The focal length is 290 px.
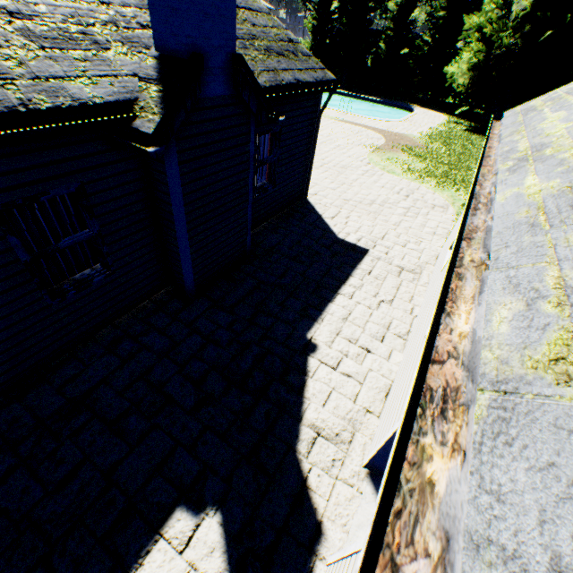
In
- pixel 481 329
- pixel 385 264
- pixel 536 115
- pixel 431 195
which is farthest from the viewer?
pixel 431 195

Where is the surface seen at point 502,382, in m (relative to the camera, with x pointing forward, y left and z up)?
(1.04, -0.78, -0.35)

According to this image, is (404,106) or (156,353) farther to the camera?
(404,106)

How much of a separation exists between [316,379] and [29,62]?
214 inches

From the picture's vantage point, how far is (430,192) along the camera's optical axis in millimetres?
11945

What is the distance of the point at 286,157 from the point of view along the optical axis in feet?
26.4

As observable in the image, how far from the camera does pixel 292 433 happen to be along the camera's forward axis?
13.8ft

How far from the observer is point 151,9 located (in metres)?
3.61

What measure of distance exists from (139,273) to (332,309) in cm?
391

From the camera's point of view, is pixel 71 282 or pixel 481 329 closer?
pixel 481 329

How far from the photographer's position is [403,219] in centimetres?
980

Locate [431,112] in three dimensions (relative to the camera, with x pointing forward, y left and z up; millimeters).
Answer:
(27719, -14076, 16848)

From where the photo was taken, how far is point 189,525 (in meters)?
3.32

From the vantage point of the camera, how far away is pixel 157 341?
16.7 feet

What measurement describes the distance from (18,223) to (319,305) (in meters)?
5.04

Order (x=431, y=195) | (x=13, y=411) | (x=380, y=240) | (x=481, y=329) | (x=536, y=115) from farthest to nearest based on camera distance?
(x=431, y=195)
(x=380, y=240)
(x=536, y=115)
(x=13, y=411)
(x=481, y=329)

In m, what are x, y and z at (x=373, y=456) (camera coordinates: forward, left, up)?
(3.67, -1.12, -2.17)

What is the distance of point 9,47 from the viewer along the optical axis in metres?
2.95

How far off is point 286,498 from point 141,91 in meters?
5.58

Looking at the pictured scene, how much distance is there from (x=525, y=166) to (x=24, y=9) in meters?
5.66

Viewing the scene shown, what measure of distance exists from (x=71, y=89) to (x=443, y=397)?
15.0 feet

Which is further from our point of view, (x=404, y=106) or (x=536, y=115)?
(x=404, y=106)

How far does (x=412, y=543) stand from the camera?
88cm
